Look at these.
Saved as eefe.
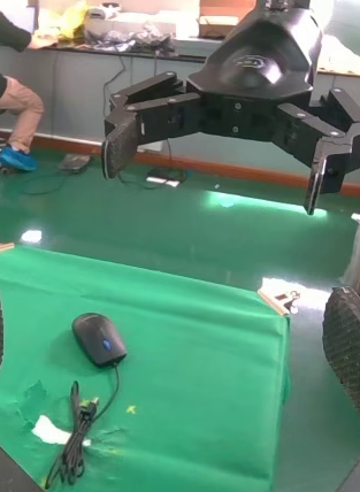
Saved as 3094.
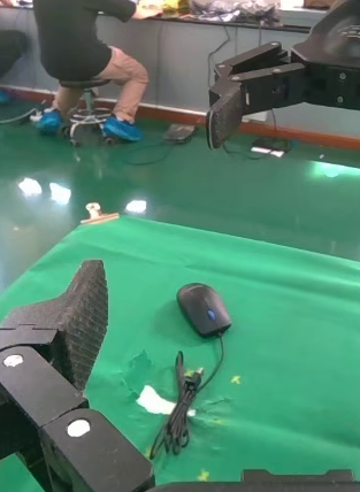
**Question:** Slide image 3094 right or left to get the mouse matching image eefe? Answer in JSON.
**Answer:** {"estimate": "left"}

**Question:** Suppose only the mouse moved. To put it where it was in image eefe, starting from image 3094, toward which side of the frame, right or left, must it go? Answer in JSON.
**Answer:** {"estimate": "left"}

